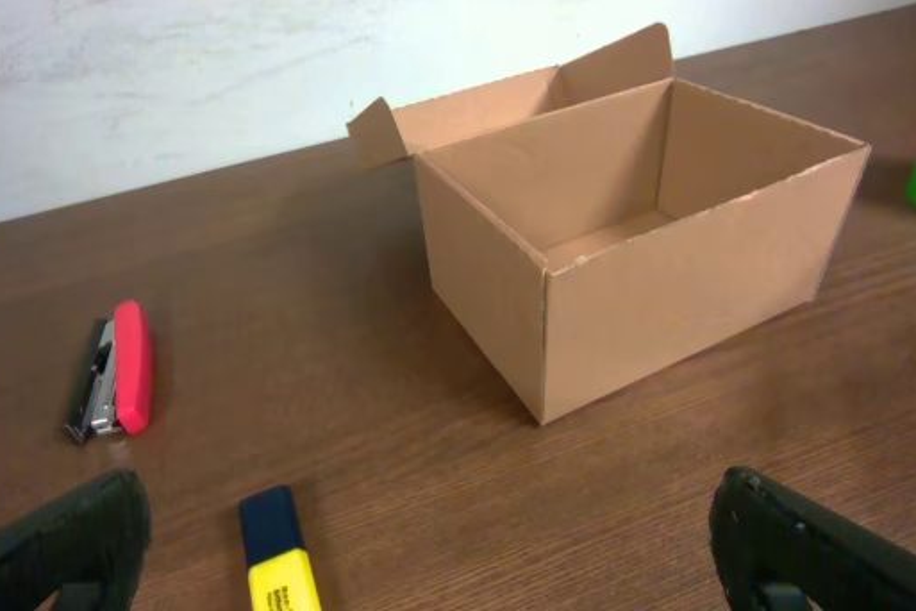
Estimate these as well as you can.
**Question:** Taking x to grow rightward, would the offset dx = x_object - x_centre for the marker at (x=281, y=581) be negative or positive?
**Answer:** negative

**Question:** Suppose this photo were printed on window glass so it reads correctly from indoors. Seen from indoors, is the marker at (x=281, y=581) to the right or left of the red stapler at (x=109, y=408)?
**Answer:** right

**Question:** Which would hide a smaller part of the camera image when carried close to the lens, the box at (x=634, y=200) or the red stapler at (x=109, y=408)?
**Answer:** the red stapler

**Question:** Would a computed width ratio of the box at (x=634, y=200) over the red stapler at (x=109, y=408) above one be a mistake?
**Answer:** no

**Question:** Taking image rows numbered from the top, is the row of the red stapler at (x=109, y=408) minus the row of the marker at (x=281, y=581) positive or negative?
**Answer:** negative

